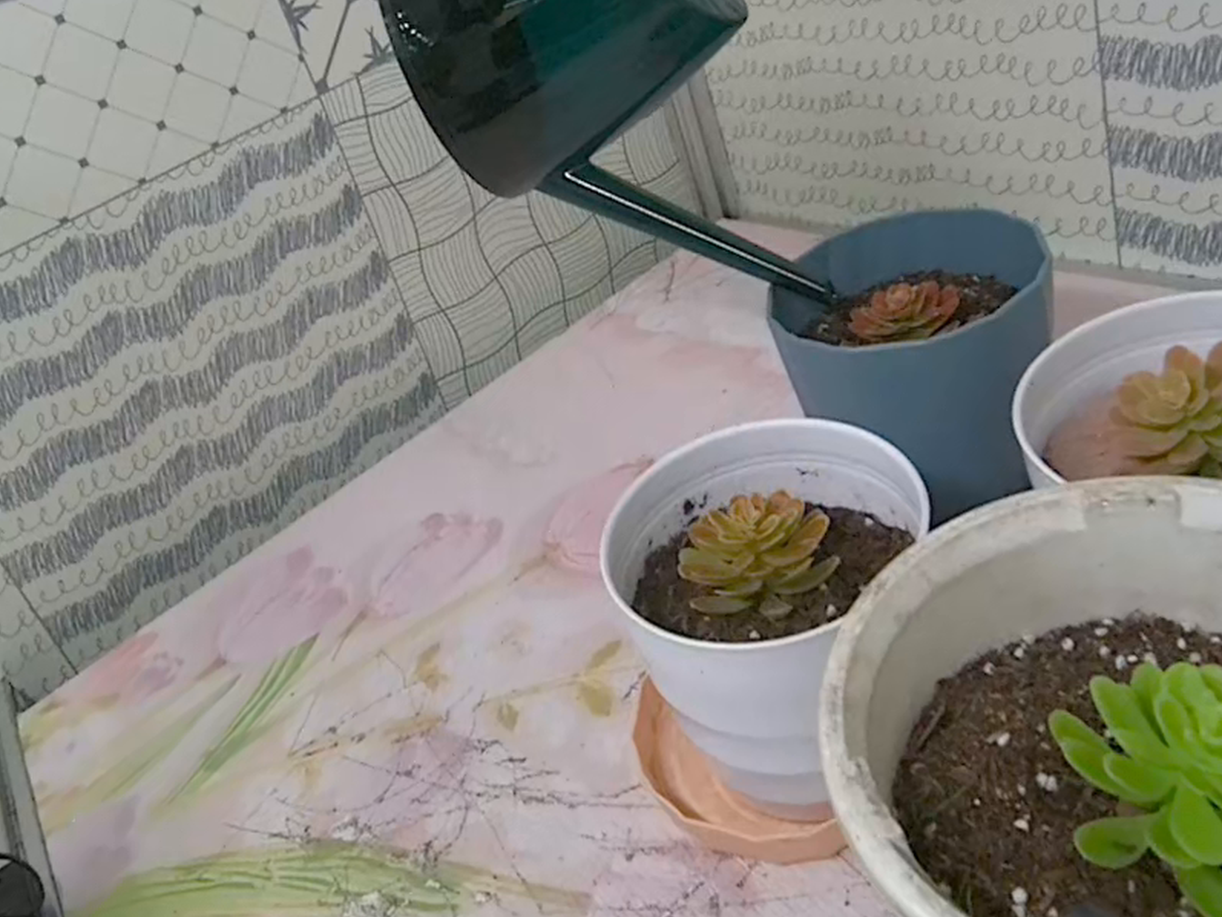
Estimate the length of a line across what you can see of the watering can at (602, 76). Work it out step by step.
Actual size ~ 16.5 cm
Opposite edges: (453, 157), (743, 0)
Size in the image = sqrt((743 - 453)**2 + (157 - 0)**2) = 330 px
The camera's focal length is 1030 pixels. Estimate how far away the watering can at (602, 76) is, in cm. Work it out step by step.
Distance = focal length * actual size / size in the image = 1030 * 16.5 / 330 = 51.5 cm
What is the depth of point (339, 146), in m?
0.812
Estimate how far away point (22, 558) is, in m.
0.749
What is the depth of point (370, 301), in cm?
85.5
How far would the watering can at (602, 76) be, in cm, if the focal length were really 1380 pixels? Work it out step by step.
Distance = focal length * actual size / size in the image = 1380 * 16.5 / 330 = 69.0 cm
